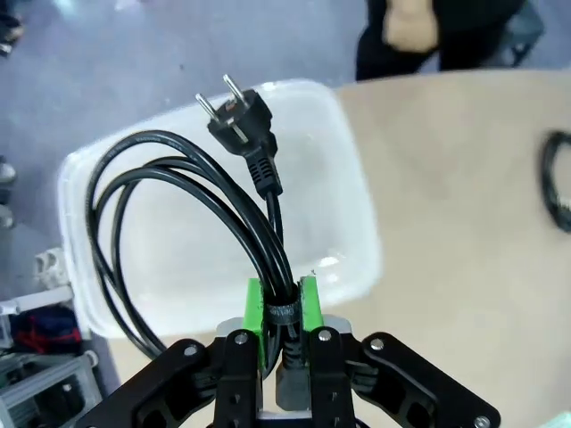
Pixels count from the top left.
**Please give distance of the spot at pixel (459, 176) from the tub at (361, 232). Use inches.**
8.0

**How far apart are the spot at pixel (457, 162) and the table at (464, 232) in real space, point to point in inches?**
3.6

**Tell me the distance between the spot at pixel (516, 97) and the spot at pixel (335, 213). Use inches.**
13.3

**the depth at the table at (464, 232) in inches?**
15.0

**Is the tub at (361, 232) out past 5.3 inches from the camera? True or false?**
true

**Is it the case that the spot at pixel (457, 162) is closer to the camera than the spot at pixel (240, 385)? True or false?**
false

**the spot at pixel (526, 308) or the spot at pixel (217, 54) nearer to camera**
spot at pixel (526, 308)

